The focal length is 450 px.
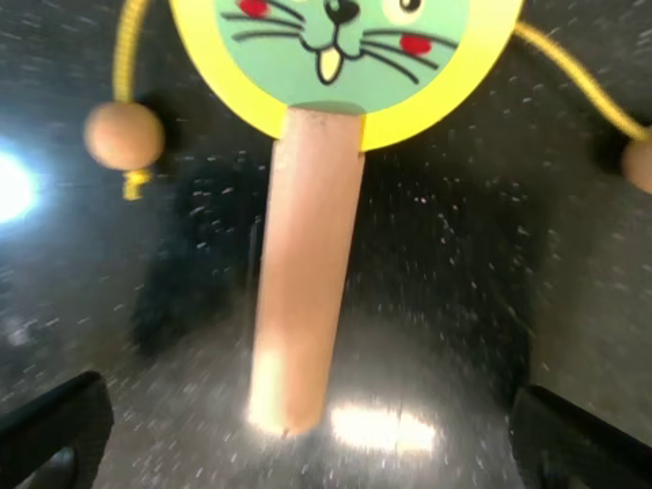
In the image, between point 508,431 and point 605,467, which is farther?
point 508,431

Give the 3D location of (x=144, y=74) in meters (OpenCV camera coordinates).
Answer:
(-0.033, -0.031, 0.079)

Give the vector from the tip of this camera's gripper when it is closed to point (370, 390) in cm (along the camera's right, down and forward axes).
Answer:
(1.2, 0.2, 0.3)

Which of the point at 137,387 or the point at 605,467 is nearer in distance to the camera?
the point at 605,467

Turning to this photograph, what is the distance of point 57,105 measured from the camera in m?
0.082

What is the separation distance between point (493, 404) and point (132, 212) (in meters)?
0.090

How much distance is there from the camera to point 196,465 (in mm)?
114

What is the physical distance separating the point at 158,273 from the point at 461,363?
0.069 m

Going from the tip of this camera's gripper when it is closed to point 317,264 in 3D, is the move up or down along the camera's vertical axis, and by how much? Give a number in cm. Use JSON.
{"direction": "up", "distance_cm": 2.8}

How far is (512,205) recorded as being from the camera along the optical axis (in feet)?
0.279

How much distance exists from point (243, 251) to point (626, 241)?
7.5 cm

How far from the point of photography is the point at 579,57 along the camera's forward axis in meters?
0.075

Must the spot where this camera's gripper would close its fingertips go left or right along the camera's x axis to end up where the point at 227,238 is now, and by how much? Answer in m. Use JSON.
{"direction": "left", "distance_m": 0.018}

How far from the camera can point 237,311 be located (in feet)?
0.317

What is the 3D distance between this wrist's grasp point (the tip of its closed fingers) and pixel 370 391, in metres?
0.013

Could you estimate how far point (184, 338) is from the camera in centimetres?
10.0

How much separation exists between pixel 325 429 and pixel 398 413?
18mm

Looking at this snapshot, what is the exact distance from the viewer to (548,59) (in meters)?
0.075

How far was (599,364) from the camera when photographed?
97mm

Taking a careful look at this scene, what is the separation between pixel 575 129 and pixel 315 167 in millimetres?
47

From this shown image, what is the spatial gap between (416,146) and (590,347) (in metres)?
0.058

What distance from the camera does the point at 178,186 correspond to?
3.41 inches

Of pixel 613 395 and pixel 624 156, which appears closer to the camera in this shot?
pixel 624 156

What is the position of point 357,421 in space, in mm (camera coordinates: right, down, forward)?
(8, 42, 106)

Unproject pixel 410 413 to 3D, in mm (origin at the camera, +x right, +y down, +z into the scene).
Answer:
(20, 40, 104)
